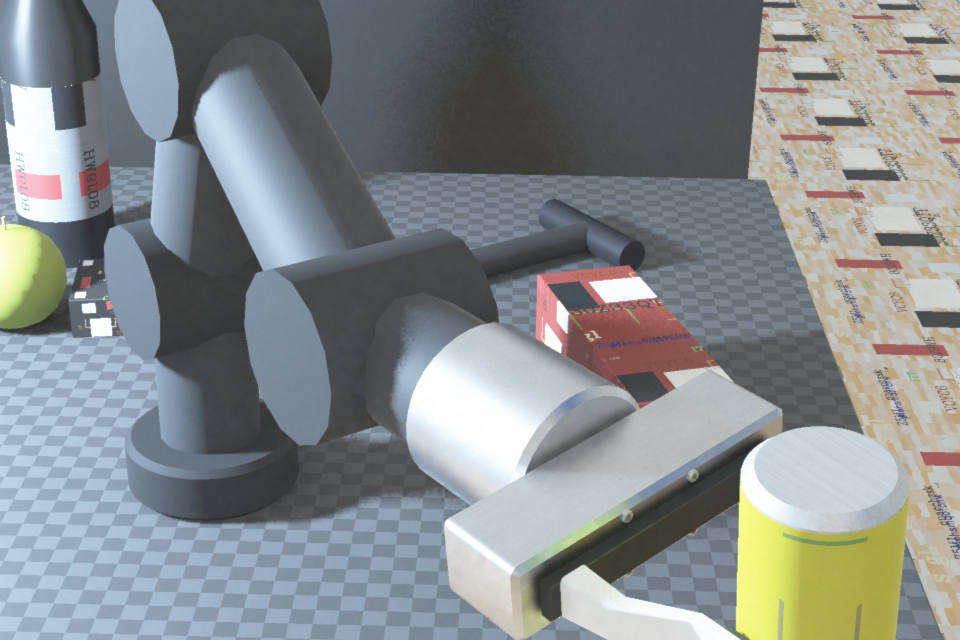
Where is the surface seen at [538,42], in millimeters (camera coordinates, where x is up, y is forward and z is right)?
(280, 1620, 59)

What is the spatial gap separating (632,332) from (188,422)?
28.7 cm

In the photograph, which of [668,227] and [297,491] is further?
[668,227]

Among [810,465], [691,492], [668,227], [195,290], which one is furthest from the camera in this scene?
[668,227]

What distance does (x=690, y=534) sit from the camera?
61.0cm

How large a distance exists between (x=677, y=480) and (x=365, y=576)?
35.0 cm

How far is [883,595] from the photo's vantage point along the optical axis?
1.678 ft

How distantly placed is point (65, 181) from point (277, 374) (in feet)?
2.002

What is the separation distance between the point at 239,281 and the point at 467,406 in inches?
12.59

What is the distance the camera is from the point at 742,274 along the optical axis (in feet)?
4.234

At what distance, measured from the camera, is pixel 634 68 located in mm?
1629

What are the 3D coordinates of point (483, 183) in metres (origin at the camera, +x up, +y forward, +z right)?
(0.125, 1.470, 0.003)

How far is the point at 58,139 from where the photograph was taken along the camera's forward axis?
1240 mm

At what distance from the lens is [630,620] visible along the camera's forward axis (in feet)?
1.799

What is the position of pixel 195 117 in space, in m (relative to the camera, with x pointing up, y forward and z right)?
(0.101, 0.797, -0.141)

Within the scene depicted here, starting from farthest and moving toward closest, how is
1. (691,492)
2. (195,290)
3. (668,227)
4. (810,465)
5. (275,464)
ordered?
(668,227) > (275,464) > (195,290) > (691,492) > (810,465)

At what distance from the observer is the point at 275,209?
2.411 feet

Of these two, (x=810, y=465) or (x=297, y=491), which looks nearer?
(x=810, y=465)

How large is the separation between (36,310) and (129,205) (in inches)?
10.54

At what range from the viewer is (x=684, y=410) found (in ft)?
2.051

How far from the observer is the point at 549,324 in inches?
43.11

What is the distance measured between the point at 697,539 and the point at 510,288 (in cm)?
36.9
